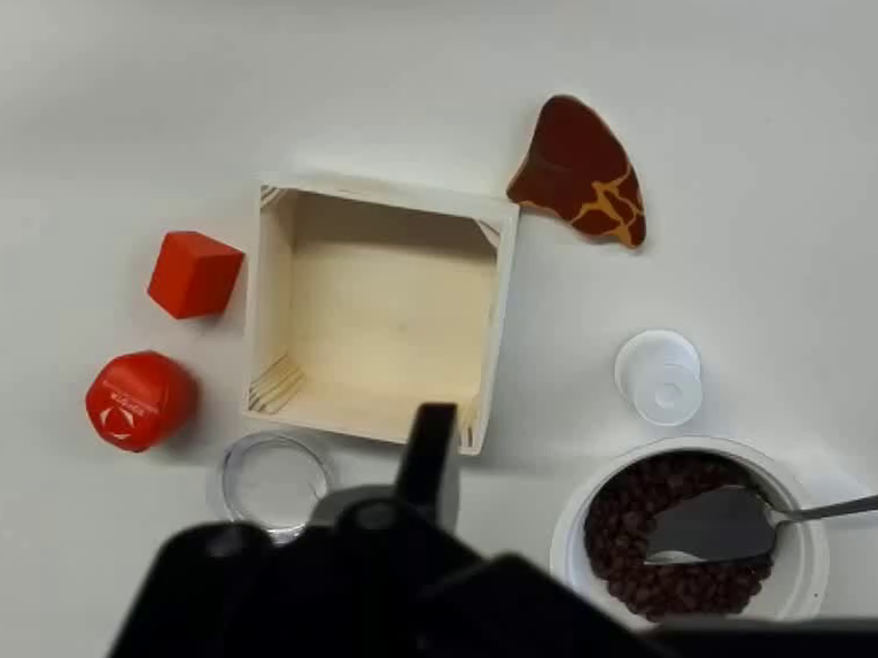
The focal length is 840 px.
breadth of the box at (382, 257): 135 mm
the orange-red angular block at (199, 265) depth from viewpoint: 465 mm
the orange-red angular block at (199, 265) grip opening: 43 mm
